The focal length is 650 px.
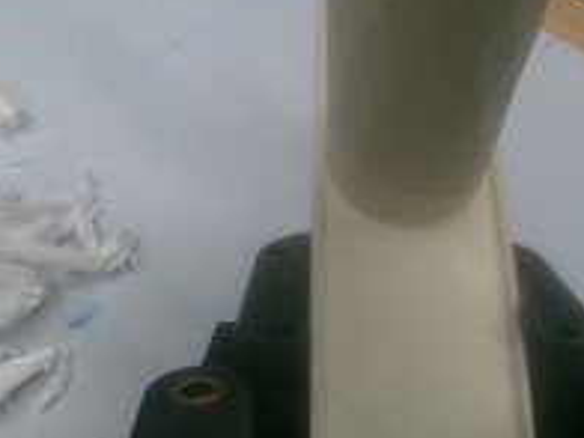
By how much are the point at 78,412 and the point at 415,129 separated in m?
0.136

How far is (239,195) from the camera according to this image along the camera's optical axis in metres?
0.237

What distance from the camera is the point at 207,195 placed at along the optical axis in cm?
23.5

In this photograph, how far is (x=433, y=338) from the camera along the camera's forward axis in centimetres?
8.2

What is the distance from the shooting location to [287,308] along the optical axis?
87 mm

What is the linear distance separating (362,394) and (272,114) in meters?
0.199

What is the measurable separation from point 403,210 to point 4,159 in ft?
0.595

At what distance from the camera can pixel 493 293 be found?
86mm

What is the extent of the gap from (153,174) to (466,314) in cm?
17.2

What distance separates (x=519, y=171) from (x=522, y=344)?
0.653 feet

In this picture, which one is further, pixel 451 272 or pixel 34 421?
pixel 34 421

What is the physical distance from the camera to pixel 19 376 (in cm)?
18.3

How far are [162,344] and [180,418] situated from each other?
13.2 centimetres

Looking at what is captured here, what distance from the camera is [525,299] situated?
86mm

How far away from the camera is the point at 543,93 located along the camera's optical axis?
11.87 inches

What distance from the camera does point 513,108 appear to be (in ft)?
0.954

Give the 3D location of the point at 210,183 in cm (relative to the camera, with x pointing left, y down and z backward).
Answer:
(2.9, -1.2, -23.9)

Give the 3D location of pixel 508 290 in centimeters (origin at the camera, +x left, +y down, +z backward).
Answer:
(-3.0, 1.0, -8.6)

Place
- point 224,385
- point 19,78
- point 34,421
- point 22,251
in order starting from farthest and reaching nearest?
point 19,78 → point 22,251 → point 34,421 → point 224,385

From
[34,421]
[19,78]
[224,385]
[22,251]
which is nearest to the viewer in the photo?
[224,385]

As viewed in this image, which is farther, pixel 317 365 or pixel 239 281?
pixel 239 281

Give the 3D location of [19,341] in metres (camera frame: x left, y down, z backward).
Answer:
(0.078, 0.036, -0.190)

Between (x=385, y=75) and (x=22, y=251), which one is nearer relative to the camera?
(x=385, y=75)
